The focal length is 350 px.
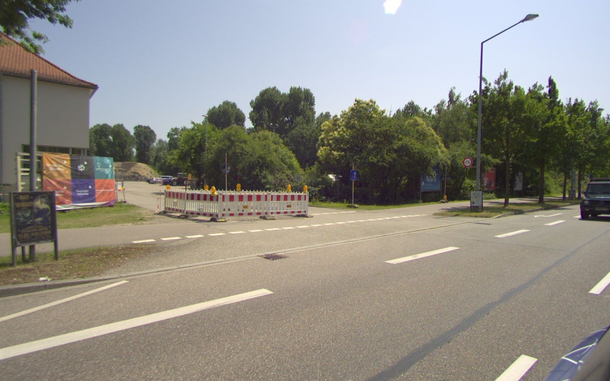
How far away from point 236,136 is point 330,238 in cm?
2473

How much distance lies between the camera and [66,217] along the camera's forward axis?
43.9ft

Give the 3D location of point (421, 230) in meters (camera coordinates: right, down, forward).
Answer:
(4.01, 1.33, 12.32)

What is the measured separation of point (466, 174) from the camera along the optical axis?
36160 mm

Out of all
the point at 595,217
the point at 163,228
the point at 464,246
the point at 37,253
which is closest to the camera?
the point at 37,253

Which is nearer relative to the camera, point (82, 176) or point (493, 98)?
point (82, 176)

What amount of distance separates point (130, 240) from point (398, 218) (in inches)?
446

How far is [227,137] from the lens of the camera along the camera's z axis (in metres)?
33.1

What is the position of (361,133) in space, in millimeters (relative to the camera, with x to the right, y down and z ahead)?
(4524, -4438, 28287)

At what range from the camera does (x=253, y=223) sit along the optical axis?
12.7 m

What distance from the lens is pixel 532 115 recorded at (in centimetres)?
2308

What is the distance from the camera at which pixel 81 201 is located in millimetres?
16538

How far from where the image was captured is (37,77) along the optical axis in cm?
595

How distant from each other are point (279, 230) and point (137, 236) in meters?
4.12

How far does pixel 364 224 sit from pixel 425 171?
809 inches

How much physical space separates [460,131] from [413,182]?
67.8 feet

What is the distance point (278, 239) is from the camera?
9.53 meters

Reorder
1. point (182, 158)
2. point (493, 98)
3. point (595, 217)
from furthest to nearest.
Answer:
point (182, 158) > point (493, 98) > point (595, 217)

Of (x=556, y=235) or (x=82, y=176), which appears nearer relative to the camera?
(x=556, y=235)

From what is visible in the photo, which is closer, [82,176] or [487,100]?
[82,176]

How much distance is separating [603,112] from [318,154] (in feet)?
126

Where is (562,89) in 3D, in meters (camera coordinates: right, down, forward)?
(22.10, -8.36, 30.87)

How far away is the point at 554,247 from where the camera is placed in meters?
8.99
